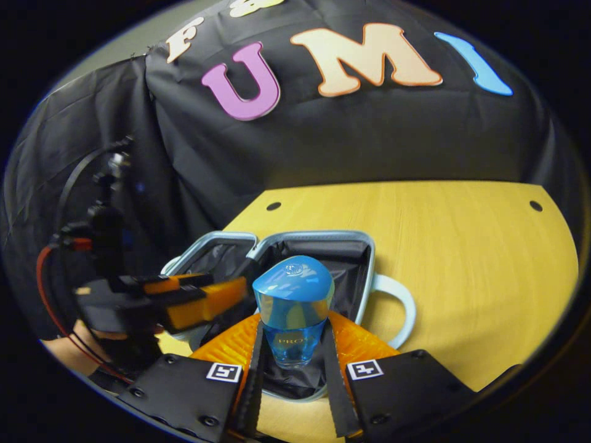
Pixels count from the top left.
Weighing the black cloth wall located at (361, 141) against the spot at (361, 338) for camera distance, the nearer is the spot at (361, 338).
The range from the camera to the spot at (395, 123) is 42.5cm.
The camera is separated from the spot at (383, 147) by 48.9cm.
